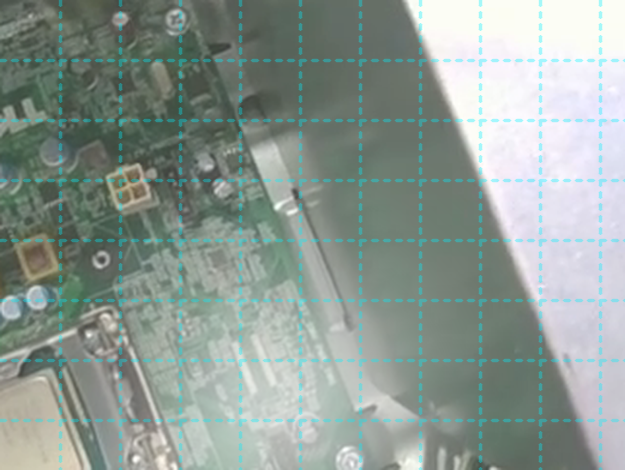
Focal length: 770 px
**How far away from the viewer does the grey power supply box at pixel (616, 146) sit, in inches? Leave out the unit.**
3.0

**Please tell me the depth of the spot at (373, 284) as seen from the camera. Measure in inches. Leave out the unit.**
6.4

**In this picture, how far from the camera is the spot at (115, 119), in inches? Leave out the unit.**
8.4

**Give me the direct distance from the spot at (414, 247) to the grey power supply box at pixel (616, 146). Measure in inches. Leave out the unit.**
1.6

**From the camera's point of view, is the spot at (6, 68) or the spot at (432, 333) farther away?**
spot at (6, 68)

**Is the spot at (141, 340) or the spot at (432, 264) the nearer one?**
spot at (432, 264)

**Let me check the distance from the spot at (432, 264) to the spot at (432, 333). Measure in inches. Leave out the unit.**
0.8

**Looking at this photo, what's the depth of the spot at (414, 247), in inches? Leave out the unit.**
4.5

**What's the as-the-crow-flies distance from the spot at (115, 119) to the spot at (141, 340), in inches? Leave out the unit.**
2.4

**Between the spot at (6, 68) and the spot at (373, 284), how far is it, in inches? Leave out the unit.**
4.9

